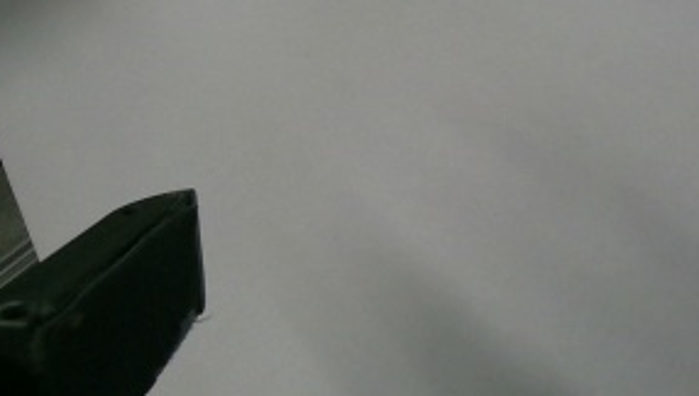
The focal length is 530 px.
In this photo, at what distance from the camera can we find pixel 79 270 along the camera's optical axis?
66 mm

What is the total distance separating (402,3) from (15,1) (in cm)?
32.8

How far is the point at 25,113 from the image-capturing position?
0.324 m

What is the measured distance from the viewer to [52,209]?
0.266 meters

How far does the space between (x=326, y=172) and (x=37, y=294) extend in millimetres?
159

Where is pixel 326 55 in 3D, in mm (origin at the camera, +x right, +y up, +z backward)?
(-11, 70, -259)

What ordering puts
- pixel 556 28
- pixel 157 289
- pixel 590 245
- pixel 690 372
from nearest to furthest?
pixel 157 289, pixel 690 372, pixel 590 245, pixel 556 28

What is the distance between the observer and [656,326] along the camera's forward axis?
0.141 metres

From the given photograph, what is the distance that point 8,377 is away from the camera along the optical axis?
0.188 ft

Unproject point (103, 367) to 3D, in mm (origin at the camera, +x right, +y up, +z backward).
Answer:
(-28, -20, -66)

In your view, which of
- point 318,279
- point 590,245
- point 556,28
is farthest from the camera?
point 556,28

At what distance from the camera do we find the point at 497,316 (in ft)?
0.526

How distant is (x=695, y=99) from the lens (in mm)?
173

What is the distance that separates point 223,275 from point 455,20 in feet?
0.494

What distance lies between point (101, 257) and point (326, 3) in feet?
0.796

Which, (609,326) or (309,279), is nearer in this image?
(609,326)

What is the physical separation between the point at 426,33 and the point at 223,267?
0.448ft

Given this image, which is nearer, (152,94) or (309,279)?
(309,279)

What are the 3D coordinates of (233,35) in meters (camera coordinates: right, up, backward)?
(-0.063, 0.090, -0.297)

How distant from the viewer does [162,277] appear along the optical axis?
0.255 ft

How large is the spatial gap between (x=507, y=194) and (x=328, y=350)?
0.261ft

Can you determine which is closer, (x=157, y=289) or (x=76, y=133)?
(x=157, y=289)

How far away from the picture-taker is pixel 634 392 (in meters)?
0.136
